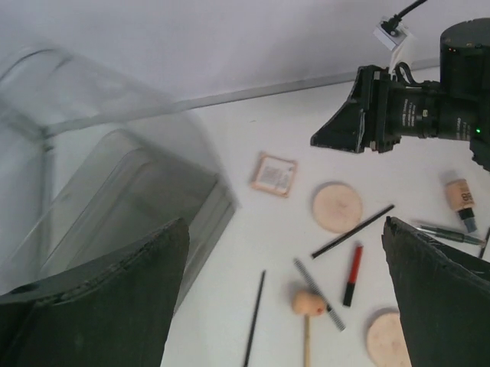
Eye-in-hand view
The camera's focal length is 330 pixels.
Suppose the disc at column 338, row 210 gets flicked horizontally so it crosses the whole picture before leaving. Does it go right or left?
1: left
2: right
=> 1
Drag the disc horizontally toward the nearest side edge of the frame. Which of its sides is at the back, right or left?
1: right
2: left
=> 2
